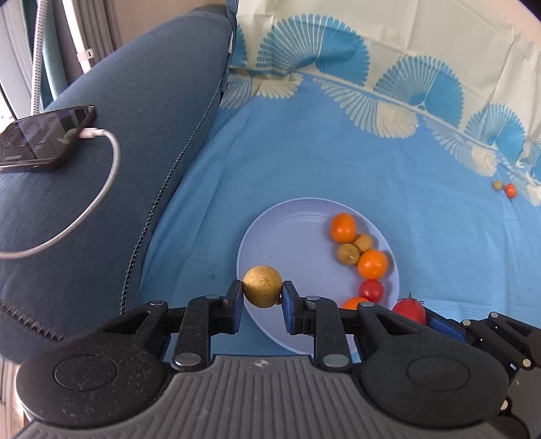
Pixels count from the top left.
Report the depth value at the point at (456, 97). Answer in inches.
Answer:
17.2 in.
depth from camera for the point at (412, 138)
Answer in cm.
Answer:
44.7 cm.
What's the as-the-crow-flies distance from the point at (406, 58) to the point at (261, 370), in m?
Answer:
0.634 m.
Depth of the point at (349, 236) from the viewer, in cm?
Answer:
29.3 cm.
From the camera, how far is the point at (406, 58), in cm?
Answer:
40.8 cm.
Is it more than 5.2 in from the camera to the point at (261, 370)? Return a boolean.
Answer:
False
